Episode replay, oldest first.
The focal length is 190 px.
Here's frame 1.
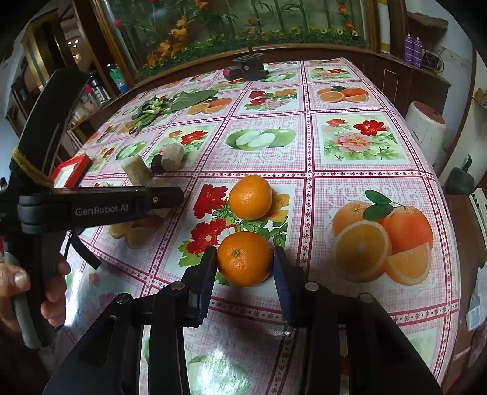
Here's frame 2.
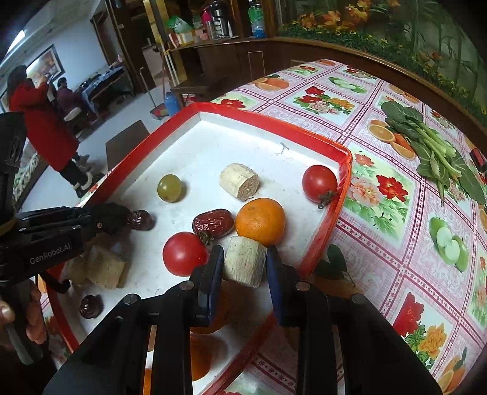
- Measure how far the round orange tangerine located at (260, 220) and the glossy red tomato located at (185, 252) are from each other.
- 53 millimeters.
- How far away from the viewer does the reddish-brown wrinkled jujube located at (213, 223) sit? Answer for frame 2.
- 132 millimeters.
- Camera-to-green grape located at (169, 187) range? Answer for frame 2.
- 155 millimeters.
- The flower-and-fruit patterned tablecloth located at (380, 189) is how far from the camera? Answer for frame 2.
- 151 millimeters.
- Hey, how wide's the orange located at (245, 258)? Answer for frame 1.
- 33 millimeters.
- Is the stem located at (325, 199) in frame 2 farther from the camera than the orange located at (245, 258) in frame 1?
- Yes.
